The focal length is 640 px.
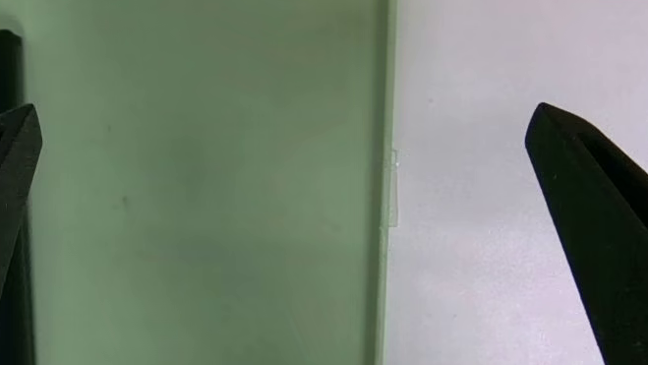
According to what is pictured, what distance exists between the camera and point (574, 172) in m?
0.107

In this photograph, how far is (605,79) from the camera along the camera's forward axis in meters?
0.249

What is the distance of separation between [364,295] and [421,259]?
2.7cm

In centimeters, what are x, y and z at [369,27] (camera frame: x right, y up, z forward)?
(1.7, 6.0, 25.0)

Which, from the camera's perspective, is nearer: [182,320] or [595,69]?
[595,69]

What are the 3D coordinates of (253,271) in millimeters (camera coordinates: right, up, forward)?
(-30, -37, 265)

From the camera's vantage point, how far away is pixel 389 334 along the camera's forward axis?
266 millimetres

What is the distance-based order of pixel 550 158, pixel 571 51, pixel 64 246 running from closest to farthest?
pixel 550 158 < pixel 571 51 < pixel 64 246

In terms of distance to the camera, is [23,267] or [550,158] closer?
[550,158]

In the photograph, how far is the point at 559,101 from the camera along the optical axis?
25.1cm

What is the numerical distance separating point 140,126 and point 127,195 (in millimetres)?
30

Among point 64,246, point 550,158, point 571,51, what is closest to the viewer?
point 550,158

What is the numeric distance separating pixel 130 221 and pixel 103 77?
6.3 cm

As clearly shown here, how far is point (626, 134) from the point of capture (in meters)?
0.251

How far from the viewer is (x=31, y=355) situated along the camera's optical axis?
269 mm

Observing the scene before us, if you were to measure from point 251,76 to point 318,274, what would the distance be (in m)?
0.085

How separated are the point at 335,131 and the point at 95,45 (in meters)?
0.107

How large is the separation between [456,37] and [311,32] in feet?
0.180

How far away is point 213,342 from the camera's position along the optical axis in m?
0.270

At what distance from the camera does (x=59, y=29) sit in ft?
0.843

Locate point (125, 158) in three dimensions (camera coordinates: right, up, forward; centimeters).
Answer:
(-8.5, 1.0, 26.2)

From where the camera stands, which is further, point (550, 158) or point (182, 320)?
point (182, 320)

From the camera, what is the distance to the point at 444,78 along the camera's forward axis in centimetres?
25.2
